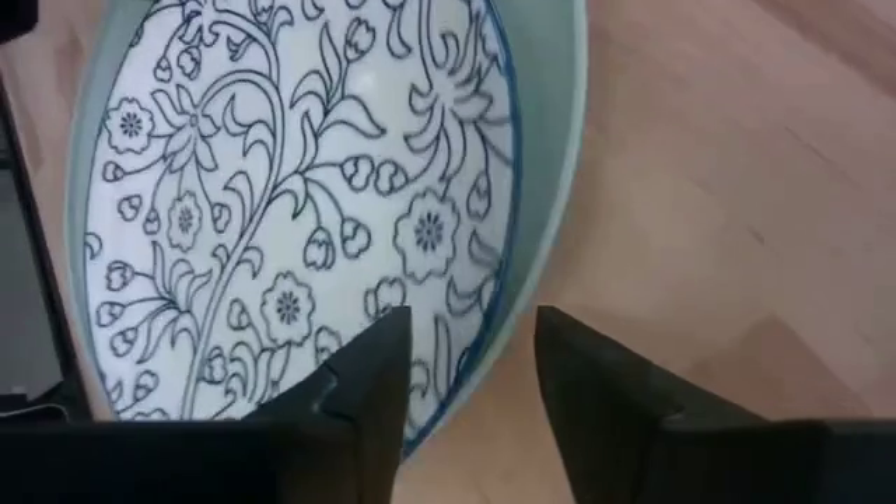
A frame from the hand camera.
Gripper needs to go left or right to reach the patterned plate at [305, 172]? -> left
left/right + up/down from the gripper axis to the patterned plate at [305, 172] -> 5.9 centimeters left, 2.5 centimeters up
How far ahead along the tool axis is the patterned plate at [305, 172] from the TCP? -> roughly 6.2 centimeters
